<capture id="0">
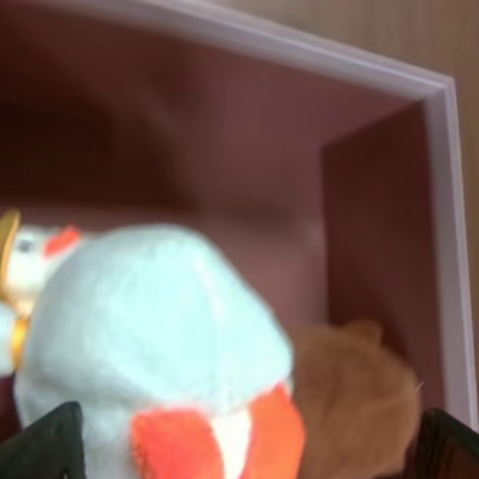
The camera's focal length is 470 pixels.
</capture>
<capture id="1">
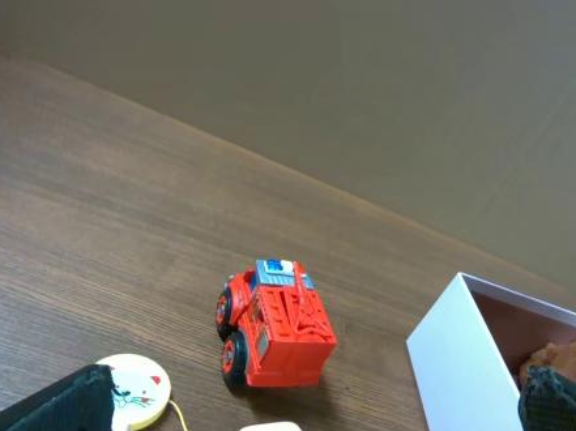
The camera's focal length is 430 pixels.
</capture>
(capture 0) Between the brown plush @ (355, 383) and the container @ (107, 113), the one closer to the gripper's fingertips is the brown plush.
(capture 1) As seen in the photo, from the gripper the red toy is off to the left.
